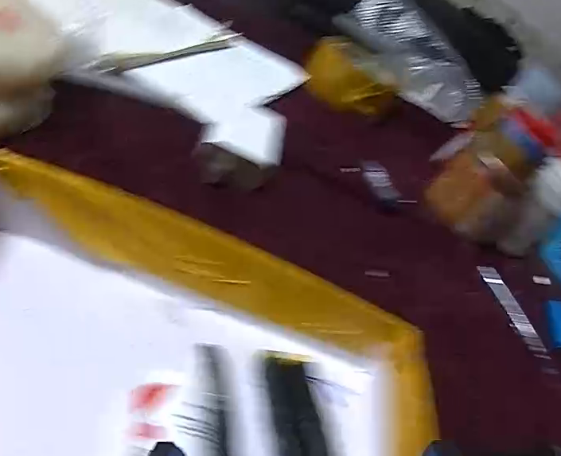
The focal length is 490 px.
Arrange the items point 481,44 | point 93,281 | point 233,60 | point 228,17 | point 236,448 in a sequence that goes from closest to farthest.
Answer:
point 236,448 < point 93,281 < point 233,60 < point 228,17 < point 481,44

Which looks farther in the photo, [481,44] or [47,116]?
[481,44]

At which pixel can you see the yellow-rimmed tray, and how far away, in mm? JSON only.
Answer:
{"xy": [200, 264], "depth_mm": 226}

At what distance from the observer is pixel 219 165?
31.7cm

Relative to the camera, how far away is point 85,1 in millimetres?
390

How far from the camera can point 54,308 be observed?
0.20 m

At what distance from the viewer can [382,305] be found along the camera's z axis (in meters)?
0.32

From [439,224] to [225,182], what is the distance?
22.1cm

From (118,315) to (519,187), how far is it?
1.194 ft

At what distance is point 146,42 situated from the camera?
39.4cm

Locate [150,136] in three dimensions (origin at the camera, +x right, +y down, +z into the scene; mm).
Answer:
(-86, -63, 318)

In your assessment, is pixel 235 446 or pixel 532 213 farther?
pixel 532 213

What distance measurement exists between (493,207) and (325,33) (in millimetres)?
1019

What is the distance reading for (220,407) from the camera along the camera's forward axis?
7.87 inches

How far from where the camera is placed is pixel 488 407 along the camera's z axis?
0.30 m

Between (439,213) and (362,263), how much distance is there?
5.94 inches

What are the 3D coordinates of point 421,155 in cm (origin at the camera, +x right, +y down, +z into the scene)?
(15.8, -8.6, 54.1)

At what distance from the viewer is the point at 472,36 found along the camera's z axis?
1409 mm
